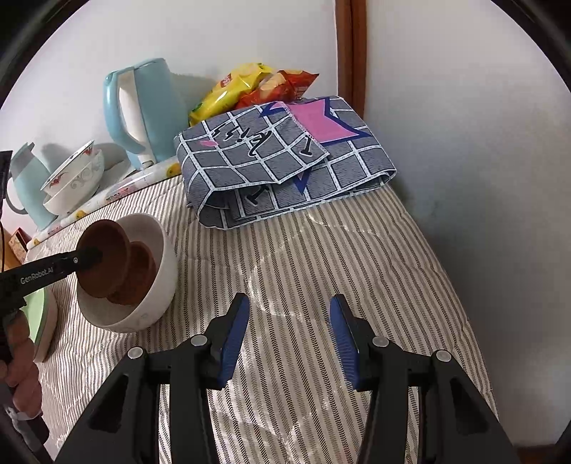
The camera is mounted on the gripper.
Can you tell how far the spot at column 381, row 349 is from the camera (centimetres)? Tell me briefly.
It's about 6.8 cm away.

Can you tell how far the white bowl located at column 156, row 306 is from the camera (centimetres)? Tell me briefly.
It's about 15.1 cm away.

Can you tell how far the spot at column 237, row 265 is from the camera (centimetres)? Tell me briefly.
It's about 21.5 cm away.

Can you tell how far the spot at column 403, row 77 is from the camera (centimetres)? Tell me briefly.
It's about 26.7 cm away.

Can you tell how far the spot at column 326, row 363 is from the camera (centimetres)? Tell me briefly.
It's about 15.5 cm away.

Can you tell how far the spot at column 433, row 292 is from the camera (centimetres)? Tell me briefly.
It's about 18.0 cm away.

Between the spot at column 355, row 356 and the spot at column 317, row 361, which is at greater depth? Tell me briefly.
It would be the spot at column 317, row 361.

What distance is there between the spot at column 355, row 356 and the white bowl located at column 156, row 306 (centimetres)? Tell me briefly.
Best guess: 15.7 cm.

